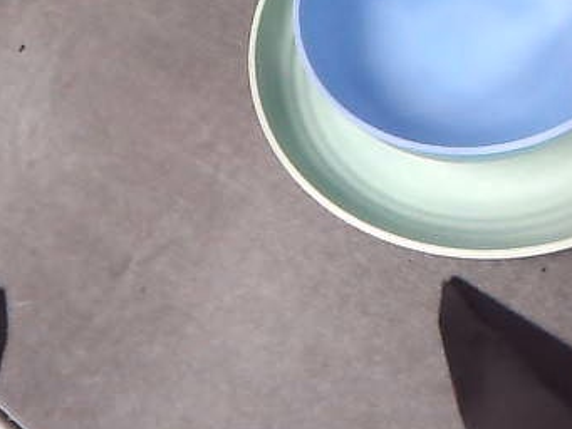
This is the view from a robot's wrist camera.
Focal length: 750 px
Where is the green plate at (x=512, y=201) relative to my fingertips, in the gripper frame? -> right 11.8 cm, down 7.1 cm and forward 17.4 cm
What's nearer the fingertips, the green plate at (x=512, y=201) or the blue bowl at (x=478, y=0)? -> the green plate
